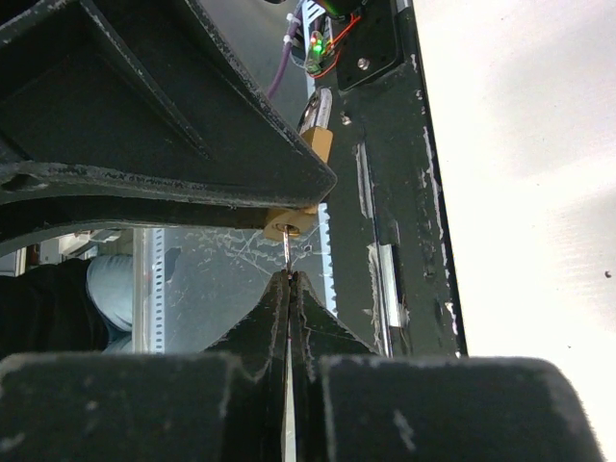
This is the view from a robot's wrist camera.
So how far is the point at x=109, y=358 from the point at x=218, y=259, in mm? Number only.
521
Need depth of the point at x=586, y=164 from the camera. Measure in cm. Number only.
26.6
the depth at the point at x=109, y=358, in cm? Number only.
3.4
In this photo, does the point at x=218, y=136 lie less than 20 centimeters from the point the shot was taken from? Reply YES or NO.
YES
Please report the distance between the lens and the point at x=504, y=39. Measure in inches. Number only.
12.2
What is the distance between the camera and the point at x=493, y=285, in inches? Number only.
11.7
